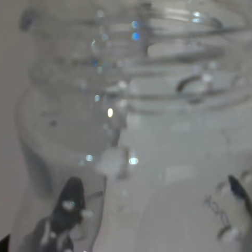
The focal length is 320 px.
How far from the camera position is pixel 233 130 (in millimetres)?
201

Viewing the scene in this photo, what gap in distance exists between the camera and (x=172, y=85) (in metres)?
0.229

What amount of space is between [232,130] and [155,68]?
73 mm

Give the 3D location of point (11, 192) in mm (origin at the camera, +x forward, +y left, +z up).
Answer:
(192, 67, -39)

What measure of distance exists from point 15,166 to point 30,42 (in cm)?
9.2

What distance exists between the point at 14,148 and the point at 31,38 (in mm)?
83

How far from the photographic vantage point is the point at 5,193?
19.2 centimetres

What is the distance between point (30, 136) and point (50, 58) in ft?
0.211

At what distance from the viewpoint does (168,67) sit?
9.19 inches

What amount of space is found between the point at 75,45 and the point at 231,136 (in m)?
0.130

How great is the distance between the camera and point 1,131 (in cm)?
20.6

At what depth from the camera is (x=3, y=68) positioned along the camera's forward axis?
0.224 m

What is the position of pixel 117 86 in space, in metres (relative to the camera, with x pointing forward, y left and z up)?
(0.230, 0.006, 0.029)

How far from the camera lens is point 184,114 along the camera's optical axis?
21.5 cm

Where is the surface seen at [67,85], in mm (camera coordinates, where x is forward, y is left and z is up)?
(229, 42, 29)

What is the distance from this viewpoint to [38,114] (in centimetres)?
21.2

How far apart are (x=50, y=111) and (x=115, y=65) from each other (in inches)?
2.33

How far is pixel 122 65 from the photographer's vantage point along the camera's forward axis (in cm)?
23.7
